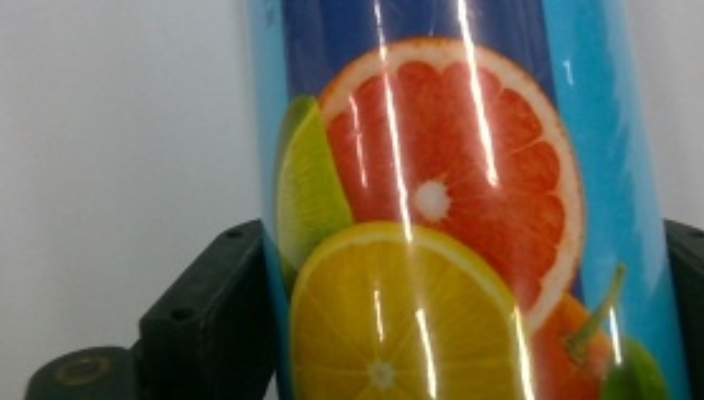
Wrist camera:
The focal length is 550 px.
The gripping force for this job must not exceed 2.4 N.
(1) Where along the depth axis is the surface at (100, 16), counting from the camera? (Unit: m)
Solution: 0.126 m.
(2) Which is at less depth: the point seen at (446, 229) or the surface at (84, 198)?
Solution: The point seen at (446, 229).
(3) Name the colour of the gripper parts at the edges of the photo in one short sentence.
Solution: The gripper parts are black.
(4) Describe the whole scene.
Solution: A shiny cylindrical item printed with citrus fruit, including cut slices, fills much of the view. Black gripper parts are visible on either side of it, and the background is plain and pale.
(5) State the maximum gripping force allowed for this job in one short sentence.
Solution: The maximum gripping force is 2.4 N.
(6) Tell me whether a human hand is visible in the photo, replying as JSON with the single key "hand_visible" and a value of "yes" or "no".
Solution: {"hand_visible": "no"}
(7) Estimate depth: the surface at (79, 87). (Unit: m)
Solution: 0.123 m.
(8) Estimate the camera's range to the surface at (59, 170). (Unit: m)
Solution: 0.120 m.
